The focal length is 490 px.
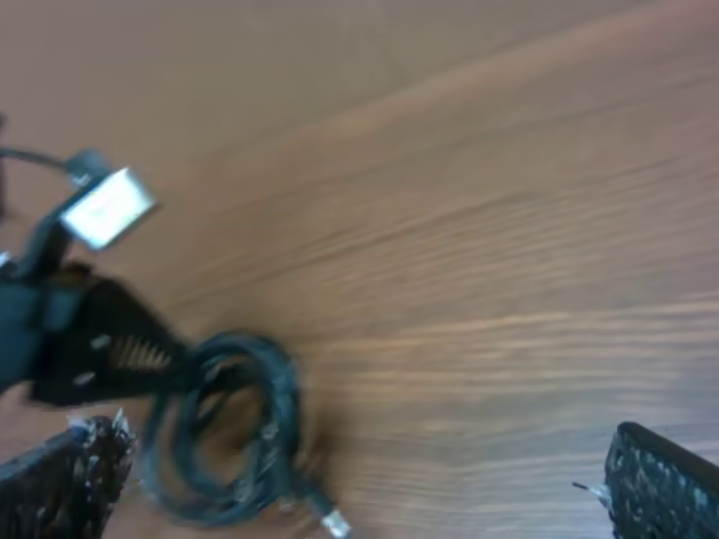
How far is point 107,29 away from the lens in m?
0.62

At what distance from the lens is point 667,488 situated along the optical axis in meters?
0.07

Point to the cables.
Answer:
[222, 434]

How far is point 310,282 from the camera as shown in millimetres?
413

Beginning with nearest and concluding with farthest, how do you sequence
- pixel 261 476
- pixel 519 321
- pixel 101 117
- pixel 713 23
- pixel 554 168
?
pixel 261 476 < pixel 519 321 < pixel 554 168 < pixel 713 23 < pixel 101 117

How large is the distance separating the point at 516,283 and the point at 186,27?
52.6cm

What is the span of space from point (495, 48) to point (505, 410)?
1.441 feet

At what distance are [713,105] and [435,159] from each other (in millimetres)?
217

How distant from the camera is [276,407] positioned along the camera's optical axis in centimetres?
25.9

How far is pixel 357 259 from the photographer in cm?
40.5

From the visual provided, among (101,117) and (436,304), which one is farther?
(101,117)

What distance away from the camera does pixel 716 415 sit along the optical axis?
0.706ft

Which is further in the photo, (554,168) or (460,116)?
(460,116)

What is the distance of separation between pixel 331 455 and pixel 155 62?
581 millimetres

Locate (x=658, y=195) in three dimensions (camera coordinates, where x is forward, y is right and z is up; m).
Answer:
(0.311, 0.196, 0.049)

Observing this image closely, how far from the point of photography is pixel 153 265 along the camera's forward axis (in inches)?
22.06

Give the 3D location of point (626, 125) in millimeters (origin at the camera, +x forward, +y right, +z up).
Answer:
(368, 207, 112)

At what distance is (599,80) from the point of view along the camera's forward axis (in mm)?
422
